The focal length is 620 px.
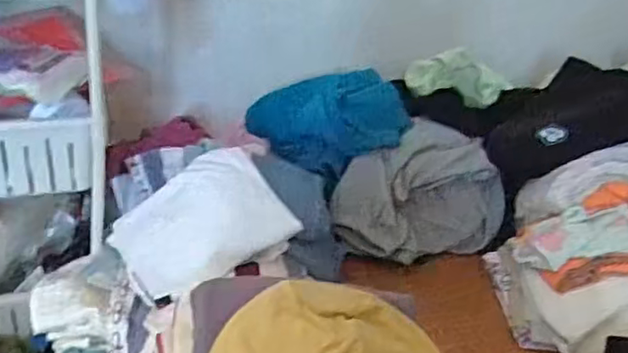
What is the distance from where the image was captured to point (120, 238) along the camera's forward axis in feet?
2.970

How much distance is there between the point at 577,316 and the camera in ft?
2.886

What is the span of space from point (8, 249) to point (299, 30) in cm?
78.7

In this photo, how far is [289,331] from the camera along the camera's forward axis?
588 millimetres

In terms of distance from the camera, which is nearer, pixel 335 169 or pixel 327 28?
pixel 335 169

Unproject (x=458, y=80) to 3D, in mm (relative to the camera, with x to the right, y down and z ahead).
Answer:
(282, -188, 1198)

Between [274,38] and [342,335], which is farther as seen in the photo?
[274,38]

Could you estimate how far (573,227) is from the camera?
96.5 cm

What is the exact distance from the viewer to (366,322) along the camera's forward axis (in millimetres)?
625

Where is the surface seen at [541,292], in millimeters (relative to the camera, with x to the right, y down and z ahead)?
(341, 173, 921)

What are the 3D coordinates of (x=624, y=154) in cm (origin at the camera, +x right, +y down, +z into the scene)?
(54.7, -4.0, 108.5)

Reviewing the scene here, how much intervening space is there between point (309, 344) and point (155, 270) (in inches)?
12.85

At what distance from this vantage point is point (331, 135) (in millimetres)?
1091

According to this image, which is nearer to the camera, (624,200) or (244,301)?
(244,301)

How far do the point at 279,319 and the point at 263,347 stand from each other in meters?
0.034

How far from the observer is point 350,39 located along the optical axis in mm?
1462

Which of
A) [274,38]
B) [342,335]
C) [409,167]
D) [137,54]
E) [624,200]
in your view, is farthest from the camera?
[274,38]

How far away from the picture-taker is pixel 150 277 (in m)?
0.822

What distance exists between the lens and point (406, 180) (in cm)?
110.8

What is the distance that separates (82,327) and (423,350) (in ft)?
1.438

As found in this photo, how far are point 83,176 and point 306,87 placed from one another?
0.472m

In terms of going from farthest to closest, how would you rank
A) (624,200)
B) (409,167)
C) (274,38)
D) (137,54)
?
1. (274,38)
2. (137,54)
3. (409,167)
4. (624,200)

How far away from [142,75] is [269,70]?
0.312 metres
